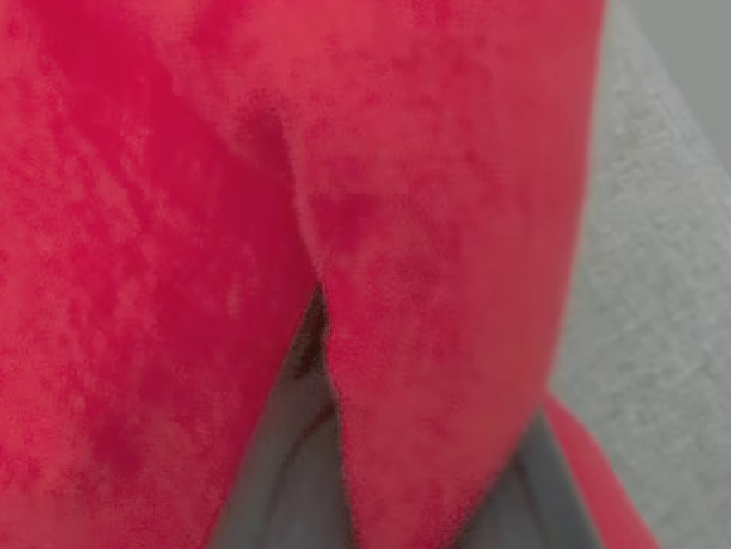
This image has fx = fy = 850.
Input: Estimate the distance from the camera to the point at (700, 351). Tell me briefly.
Output: Roughly 17.4 centimeters from the viewpoint.
Input: Distance of the point at (723, 475) from the lens? Answer in a sentence.
Output: That's 16.8 centimeters.
Input: does the point at (652, 498) sit further than 6.7 centimeters away from the lens
Output: Yes
Input: How far from the point at (652, 498) is the point at (606, 305)? Answer in a sentence.
Output: They're about 3.8 centimeters apart.
Input: i need the depth for the point at (606, 305)
Answer in a sentence.
Output: The point at (606, 305) sits about 17.4 centimeters away.
Input: Find out if the point at (4, 326) is farther than 10 centimeters from the camera
Output: Yes
